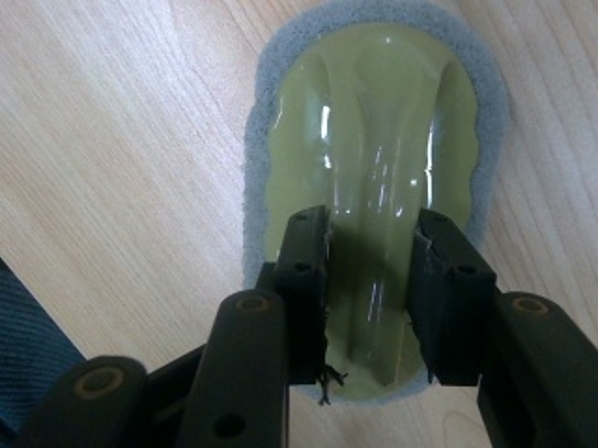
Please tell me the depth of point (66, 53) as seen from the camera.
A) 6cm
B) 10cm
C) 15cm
C) 15cm
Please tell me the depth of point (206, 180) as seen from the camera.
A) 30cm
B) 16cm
B) 16cm
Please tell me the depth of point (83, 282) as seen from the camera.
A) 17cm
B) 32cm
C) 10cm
A) 17cm
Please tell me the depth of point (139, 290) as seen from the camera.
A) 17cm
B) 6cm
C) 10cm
A) 17cm
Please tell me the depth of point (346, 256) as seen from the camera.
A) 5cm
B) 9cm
B) 9cm
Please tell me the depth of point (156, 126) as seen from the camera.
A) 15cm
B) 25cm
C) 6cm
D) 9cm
A) 15cm
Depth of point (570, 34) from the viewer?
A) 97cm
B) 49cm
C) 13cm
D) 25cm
C) 13cm
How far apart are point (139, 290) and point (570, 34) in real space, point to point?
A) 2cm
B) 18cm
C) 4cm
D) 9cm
B) 18cm
